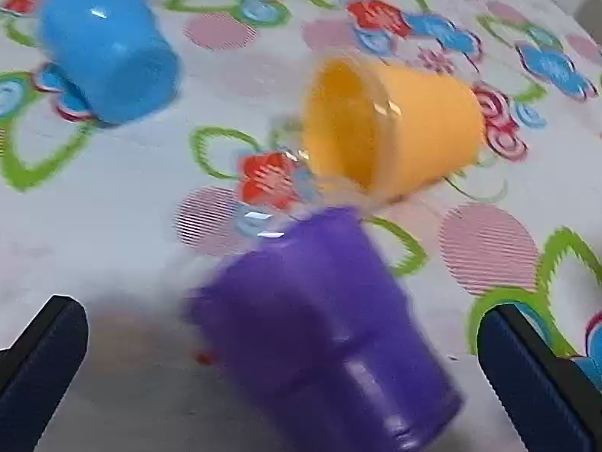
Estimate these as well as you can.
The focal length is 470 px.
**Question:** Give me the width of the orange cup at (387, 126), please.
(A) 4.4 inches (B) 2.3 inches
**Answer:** B

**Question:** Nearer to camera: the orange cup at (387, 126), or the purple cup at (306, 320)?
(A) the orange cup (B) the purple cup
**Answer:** B

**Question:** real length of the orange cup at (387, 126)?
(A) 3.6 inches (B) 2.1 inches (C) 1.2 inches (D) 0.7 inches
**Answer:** A

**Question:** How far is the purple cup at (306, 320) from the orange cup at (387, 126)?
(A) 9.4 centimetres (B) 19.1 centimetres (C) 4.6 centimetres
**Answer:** A

